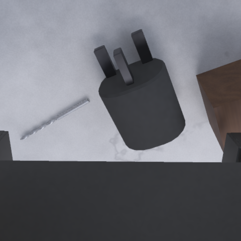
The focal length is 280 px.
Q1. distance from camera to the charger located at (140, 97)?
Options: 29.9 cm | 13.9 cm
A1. 13.9 cm

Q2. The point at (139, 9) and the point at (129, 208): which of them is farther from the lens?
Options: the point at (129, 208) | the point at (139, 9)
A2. the point at (139, 9)

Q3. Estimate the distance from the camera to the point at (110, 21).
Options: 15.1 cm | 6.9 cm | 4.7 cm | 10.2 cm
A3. 15.1 cm

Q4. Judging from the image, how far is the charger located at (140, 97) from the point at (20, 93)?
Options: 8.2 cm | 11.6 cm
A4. 8.2 cm

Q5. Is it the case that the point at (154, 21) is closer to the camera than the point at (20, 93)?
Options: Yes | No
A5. Yes

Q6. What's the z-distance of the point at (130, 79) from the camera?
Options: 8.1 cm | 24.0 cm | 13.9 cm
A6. 13.9 cm

